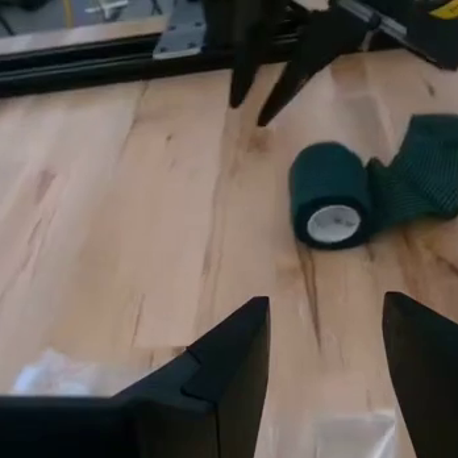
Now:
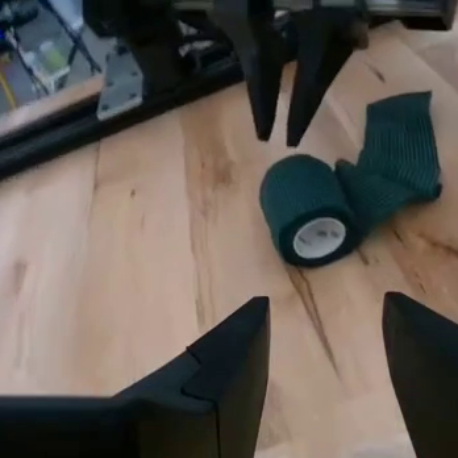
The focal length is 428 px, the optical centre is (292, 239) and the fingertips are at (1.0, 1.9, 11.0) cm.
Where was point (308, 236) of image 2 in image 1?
[323, 219]
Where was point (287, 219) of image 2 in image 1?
[309, 198]
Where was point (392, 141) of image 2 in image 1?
[427, 155]
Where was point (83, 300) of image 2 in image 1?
[99, 223]
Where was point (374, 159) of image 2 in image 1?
[405, 166]
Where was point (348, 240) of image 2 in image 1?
[359, 232]
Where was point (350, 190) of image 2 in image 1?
[376, 188]
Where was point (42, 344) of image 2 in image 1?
[52, 253]
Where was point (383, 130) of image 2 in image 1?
[420, 143]
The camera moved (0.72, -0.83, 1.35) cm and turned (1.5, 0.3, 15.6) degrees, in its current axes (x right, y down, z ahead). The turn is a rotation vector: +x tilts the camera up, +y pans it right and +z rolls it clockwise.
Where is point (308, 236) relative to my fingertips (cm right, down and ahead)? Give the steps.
Same point in image 1: (323, 219)
Lens distortion: small
Without the rotation = (323, 219) rotated by (-1.5, -0.3, -15.6) degrees = (316, 223)
Disparity in y = 223 - 236 = -13 px
Pixels from centre = 223 - 239 = -16 px
Depth = (focal length * move down - pixels from centre * move ahead) / disparity = (428 * (-0.83) - (-16) * 1.35) / (-13) = (-355.24 - (-21.6)) / (-13) = -333.64 / (-13) = 25.7 cm
Right of the camera = (x - centre x) * depth / focal length = (308 - 292) * 25.7 / 428 = 1.0 cm
Down from the camera = (y - centre y) * depth / focal length = (236 - 239) * 25.7 / 428 = -0.2 cm
From the fingertips = (right, down, depth) - fingertips = (1.0, -0.2, 25.7) - (1.0, 1.9, 11.0) = (0.0, -2.1, 14.7) cm
If I closed now, would that point be between the fingertips? no
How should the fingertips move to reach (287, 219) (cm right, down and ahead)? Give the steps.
Same point in image 1: (309, 198)
Lens distortion: small
Without the rotation = (309, 198) rotated by (-1.5, -0.3, -15.6) degrees = (297, 206)
Disparity in y = 206 - 219 = -13 px
Pixels from centre = 206 - 239 = -33 px
Depth = (focal length * move down - pixels from centre * move ahead) / disparity = (428 * (-0.83) - (-33) * 1.35) / (-13) = (-355.24 - (-44.55)) / (-13) = -310.69 / (-13) = 23.9 cm
Right of the camera = (x - centre x) * depth / focal length = (287 - 292) * 23.9 / 428 = -0.3 cm
Down from the camera = (y - centre y) * depth / focal length = (219 - 239) * 23.9 / 428 = -1.1 cm
From the fingertips = (right, down, depth) - fingertips = (-0.3, -1.1, 23.9) - (1.0, 1.9, 11.0) = (-1.3, -3.0, 12.9) cm
If I closed now, would that point be between the fingertips? no
